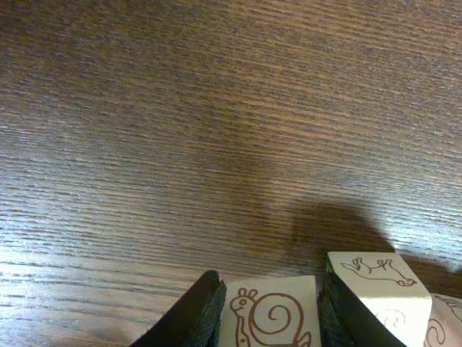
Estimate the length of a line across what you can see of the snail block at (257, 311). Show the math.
Physical span ~ 2.6 cm
Edges: (223, 311), (317, 311)
Span in the image = 317 - 223 = 94 px
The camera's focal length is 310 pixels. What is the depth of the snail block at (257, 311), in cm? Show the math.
Depth = focal length * physical span / span in the image = 310 * 2.6 / 94 = 8.6 cm
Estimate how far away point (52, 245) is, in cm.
12.8
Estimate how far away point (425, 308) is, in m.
0.105
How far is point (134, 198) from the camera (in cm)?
12.3
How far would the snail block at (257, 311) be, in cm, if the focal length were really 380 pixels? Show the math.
Depth = focal length * physical span / span in the image = 380 * 2.6 / 94 = 10.5 cm
